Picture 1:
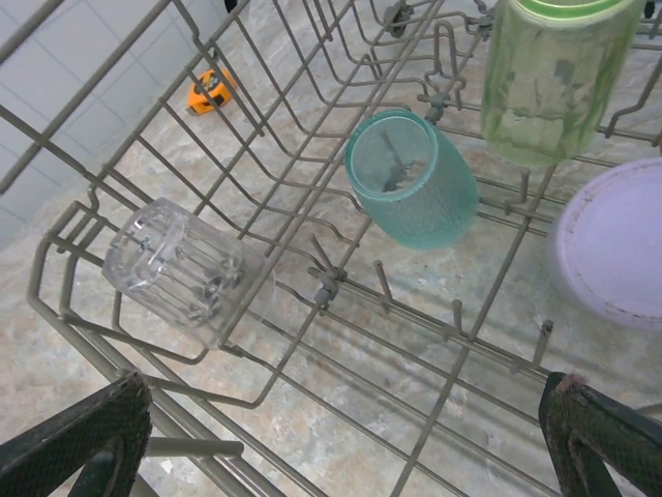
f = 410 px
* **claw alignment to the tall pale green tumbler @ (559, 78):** 11.2 centimetres to the right; 6.2 centimetres up.
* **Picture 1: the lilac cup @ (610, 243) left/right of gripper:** Right.
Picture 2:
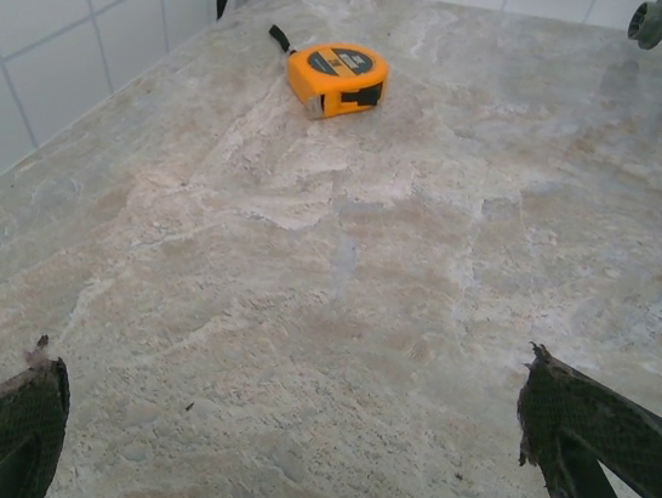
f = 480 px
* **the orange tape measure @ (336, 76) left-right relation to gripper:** Right.
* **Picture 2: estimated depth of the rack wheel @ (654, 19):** 33.7 centimetres.
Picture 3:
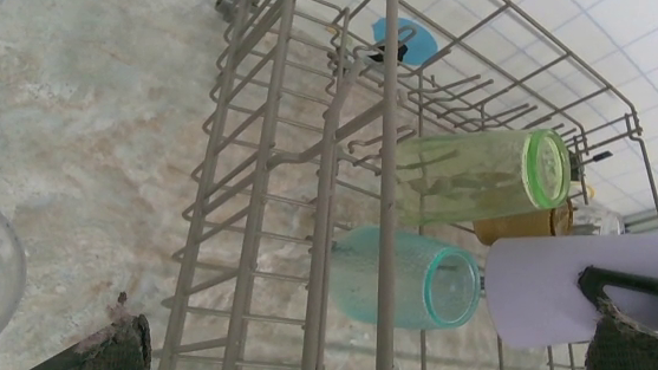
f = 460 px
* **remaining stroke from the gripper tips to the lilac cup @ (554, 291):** 18.6 centimetres.
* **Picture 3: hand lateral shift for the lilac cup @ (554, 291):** 13.4 centimetres to the right.
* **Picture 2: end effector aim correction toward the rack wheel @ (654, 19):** 26.0 centimetres to the right; 4.6 centimetres up.
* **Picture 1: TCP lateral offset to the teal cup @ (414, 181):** 4.0 centimetres to the right.
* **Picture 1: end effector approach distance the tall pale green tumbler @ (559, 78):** 15.7 centimetres.
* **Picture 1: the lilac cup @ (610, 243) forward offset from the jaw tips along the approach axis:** 6.1 centimetres.
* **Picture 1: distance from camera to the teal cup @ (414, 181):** 22.2 centimetres.
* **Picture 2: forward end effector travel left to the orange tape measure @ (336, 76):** 21.8 centimetres.
